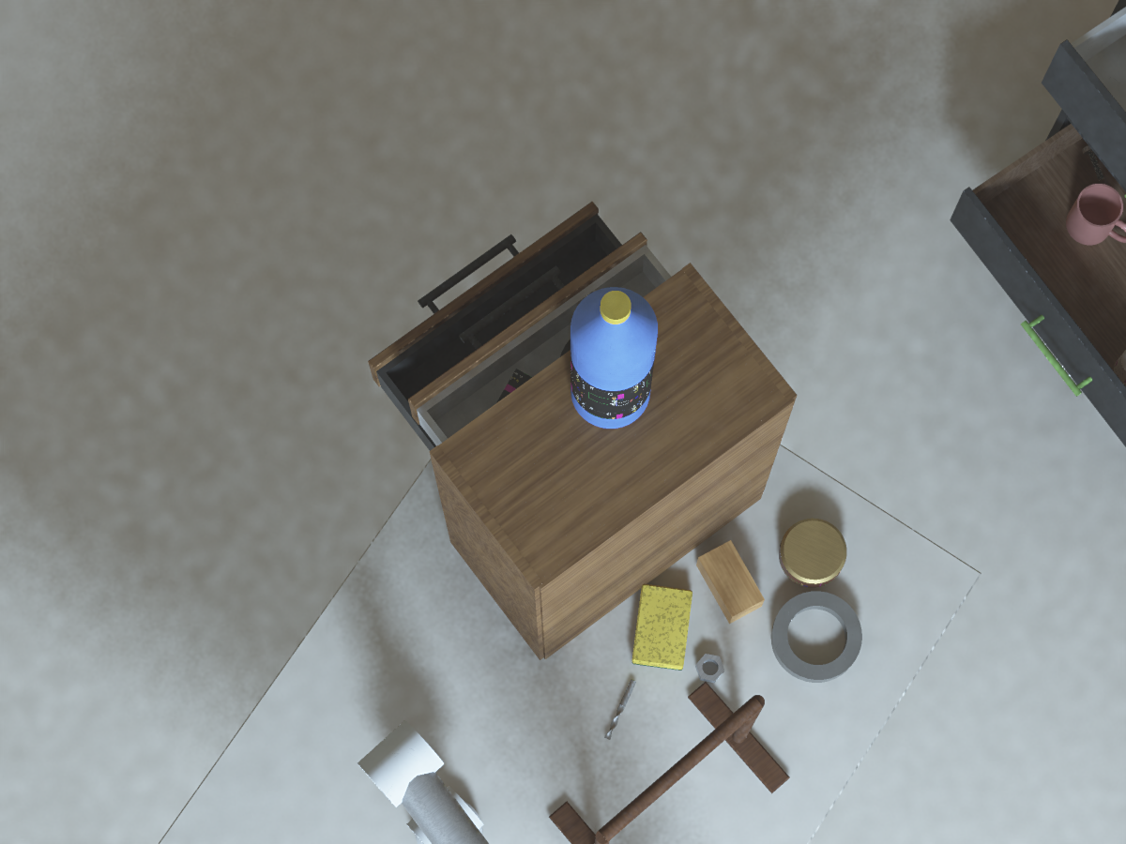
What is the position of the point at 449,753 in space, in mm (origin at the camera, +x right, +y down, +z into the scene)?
(-143, 418, 3024)

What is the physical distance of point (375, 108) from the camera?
13.270 ft

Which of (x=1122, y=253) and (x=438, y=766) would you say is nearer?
(x=438, y=766)

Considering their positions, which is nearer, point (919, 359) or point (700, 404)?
point (700, 404)

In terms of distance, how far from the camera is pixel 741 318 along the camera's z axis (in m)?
3.949

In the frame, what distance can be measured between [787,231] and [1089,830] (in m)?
1.083

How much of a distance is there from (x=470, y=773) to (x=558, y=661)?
0.180 meters

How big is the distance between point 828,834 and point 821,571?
0.829m

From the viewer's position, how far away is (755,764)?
3.008m

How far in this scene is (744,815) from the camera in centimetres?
300.4

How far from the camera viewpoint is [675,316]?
2.662 m

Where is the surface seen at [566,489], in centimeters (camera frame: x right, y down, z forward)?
(0.4, 7.4, 261.2)

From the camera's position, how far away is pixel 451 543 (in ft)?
10.126

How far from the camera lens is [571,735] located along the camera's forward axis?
303.0cm

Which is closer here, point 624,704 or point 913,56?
point 624,704

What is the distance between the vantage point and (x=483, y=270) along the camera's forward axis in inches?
156.35

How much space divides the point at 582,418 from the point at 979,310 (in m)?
1.487

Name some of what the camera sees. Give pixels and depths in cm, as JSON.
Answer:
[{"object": "sponge", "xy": [661, 626], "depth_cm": 304.0}]
